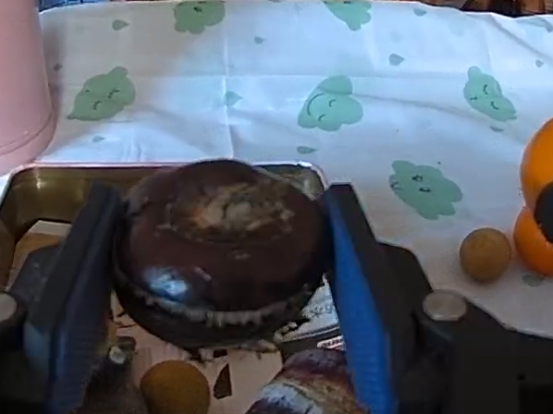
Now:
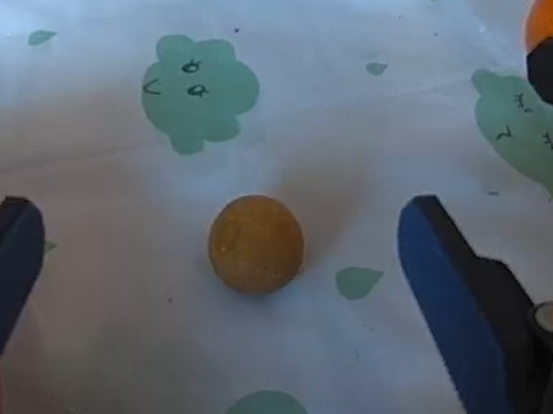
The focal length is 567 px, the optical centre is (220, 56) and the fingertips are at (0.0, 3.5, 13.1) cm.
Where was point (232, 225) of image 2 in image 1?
[479, 238]
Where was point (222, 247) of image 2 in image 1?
[474, 249]
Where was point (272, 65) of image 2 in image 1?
[464, 183]
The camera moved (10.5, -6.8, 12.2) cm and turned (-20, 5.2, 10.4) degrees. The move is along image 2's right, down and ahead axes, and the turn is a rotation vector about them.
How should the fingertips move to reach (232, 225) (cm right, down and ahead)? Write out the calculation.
Match in image 1: (479, 238)
Lens distortion: too large to triangulate
Depth by eye ≈ 14.5 cm
Right of the camera ≈ 0.3 cm
Down from the camera ≈ 4.5 cm
Offset = (right, down, depth) − fingertips = (0.3, 4.5, 14.5) − (0.0, 3.5, 13.1) = (0.3, 1.0, 1.4) cm
Between the fingers? maybe
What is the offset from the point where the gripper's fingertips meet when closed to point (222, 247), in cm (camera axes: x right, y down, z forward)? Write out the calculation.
Match in image 1: (474, 249)
Lens distortion: too large to triangulate
Depth by eye ≈ 14.3 cm
Right of the camera ≈ 0.1 cm
Down from the camera ≈ 5.0 cm
Offset = (right, down, depth) − fingertips = (0.1, 5.0, 14.3) − (0.0, 3.5, 13.1) = (0.1, 1.5, 1.2) cm
Between the fingers? no
